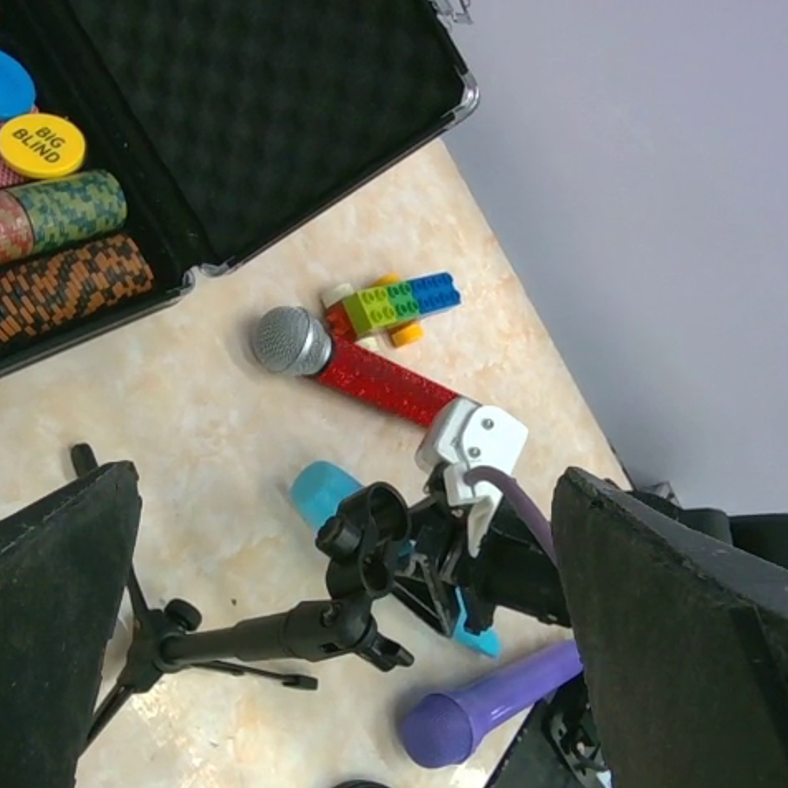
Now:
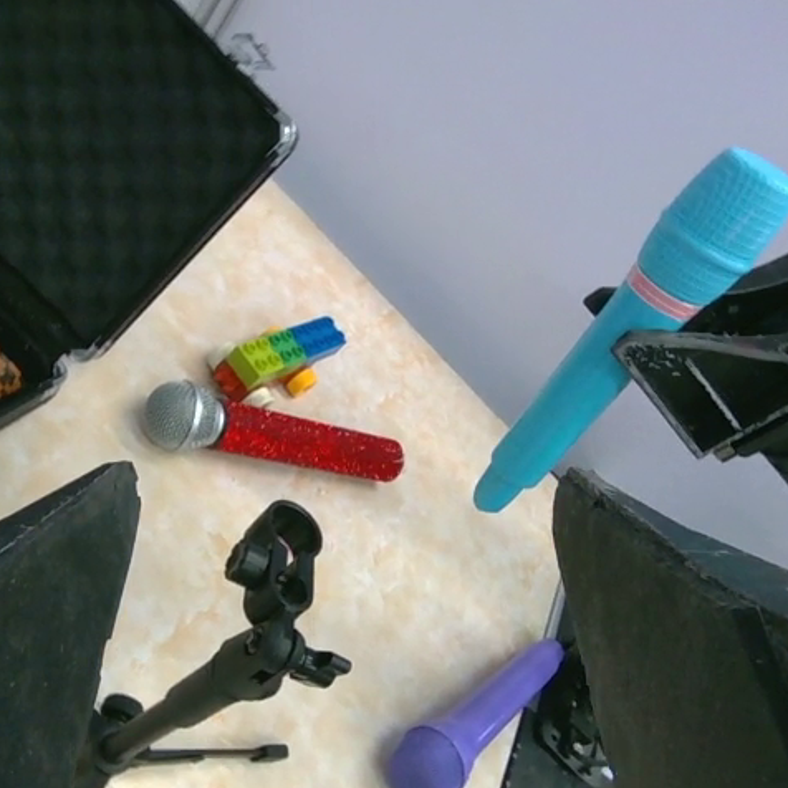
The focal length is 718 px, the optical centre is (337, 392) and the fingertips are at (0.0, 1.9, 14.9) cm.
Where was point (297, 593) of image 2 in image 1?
[378, 577]
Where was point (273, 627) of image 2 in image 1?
[352, 607]
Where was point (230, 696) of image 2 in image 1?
[293, 651]
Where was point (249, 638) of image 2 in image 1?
[327, 611]
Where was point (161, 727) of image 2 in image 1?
[219, 651]
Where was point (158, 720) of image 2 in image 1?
[216, 644]
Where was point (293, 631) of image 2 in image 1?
[369, 616]
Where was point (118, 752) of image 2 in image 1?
[175, 656]
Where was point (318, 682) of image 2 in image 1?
[377, 665]
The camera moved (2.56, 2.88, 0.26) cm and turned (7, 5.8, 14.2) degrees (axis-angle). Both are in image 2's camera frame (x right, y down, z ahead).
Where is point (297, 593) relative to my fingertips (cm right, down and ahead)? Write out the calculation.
Match in image 1: (378, 577)
Lens distortion: small
Corrected for the turn = (378, 577) rotated by (-7, -5.8, -14.2) degrees = (363, 665)
Shift in y = 665 - 593 = 72 px
Pixels from centre = 665 - 392 = 273 px
Depth = (focal length * move down - pixels from centre * move ahead) / shift = (718 * 2.88 - 273 * 0.26) / 72 = (2067.84 - 70.98) / 72 = 1996.86 / 72 = 27.7 cm
Right of the camera = (x - centre x) * depth / focal length = (297 - 337) * 27.7 / 718 = -1.5 cm
Down from the camera = (y - centre y) * depth / focal length = (593 - 392) * 27.7 / 718 = 7.8 cm
Offset = (right, down, depth) - fingertips = (-1.5, 7.8, 27.7) - (0.0, 1.9, 14.9) = (-1.5, 5.9, 12.8) cm
Would the fingertips close on that exact spot? no
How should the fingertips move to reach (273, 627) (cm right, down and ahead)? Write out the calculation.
Match in image 1: (352, 607)
Lens distortion: small
Corrected for the turn = (352, 607) rotated by (-7, -5.8, -14.2) degrees = (345, 704)
Shift in y = 704 - 627 = 77 px
Pixels from centre = 704 - 392 = 312 px
Depth = (focal length * move down - pixels from centre * move ahead) / shift = (718 * 2.88 - 312 * 0.26) / 77 = (2067.84 - 81.12) / 77 = 1986.72 / 77 = 25.8 cm
Right of the camera = (x - centre x) * depth / focal length = (273 - 337) * 25.8 / 718 = -2.3 cm
Down from the camera = (y - centre y) * depth / focal length = (627 - 392) * 25.8 / 718 = 8.4 cm
Offset = (right, down, depth) - fingertips = (-2.3, 8.4, 25.8) - (0.0, 1.9, 14.9) = (-2.3, 6.5, 10.9) cm
Would the fingertips close on that exact spot? no
